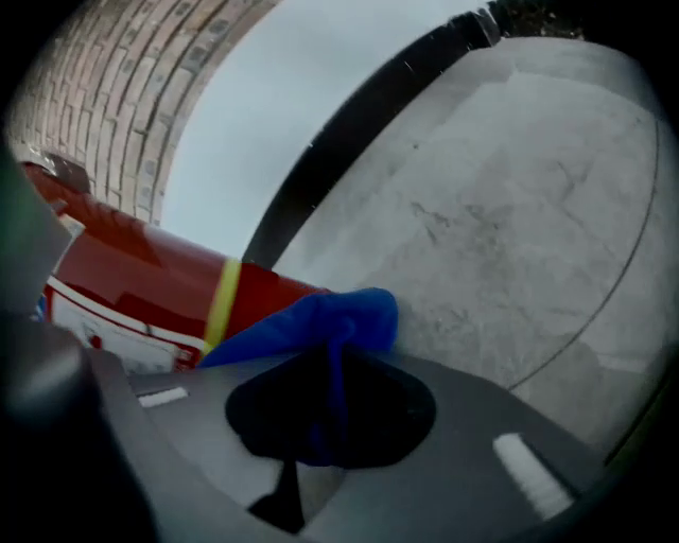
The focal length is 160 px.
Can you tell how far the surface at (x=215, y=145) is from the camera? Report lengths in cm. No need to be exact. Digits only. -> 22
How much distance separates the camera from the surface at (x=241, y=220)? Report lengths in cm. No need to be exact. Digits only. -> 33
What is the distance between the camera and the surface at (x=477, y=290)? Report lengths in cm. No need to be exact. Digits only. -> 9
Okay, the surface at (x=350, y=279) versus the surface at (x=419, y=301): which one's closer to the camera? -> surface at (x=419, y=301)
